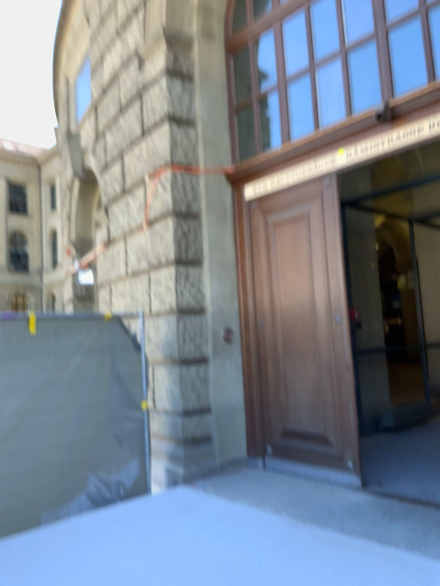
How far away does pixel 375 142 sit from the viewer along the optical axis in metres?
4.17

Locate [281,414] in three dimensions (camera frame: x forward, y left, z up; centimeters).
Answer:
(495, -61, -123)

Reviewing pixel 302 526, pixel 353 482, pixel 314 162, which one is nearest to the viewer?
pixel 302 526

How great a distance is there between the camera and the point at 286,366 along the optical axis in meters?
4.91

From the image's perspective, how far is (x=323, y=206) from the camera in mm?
4617

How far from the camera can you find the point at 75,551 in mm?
3365

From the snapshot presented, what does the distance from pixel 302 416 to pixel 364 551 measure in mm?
1768

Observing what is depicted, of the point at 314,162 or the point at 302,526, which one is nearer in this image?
the point at 302,526

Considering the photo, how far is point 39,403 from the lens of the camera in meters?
4.36

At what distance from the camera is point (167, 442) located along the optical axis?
4.99 metres

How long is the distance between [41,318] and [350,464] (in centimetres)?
300

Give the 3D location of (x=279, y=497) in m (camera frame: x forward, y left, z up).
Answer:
(4.18, -0.49, -1.73)

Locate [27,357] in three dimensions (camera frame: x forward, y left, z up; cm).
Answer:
(426, 166, -57)

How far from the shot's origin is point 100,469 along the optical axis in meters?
4.78

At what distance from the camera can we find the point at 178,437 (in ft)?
16.2

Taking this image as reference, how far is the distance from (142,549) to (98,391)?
5.80 feet

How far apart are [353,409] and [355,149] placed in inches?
90.6

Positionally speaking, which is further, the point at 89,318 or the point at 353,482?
the point at 89,318

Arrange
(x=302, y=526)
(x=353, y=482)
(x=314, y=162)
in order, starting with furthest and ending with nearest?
(x=314, y=162) > (x=353, y=482) > (x=302, y=526)

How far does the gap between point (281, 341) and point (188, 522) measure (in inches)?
76.2

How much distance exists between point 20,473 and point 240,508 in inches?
75.6

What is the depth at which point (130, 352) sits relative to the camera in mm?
4914
